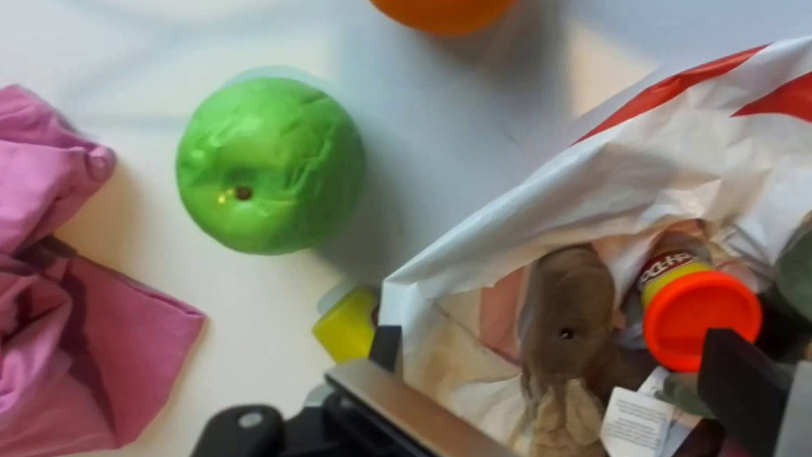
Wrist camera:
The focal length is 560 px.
Horizontally in the image, the green apple-like ball is, relative to the brown moose toy, to the left.
With the brown moose toy as the reference, the plastic bag seen at [728, 158] lies to the right in the picture.
To get the pink shirt seen at [56, 319] to the position of the plastic bag seen at [728, 158], move it in camera terms 33.8 centimetres right, 7.7 centimetres up and 6.2 centimetres back.
In image terms, the vertical direction the green apple-like ball must move to reach the pink shirt seen at [56, 319] is down.
For the brown moose toy versus the plastic bag seen at [728, 158] in the camera frame, the vertical direction is down.
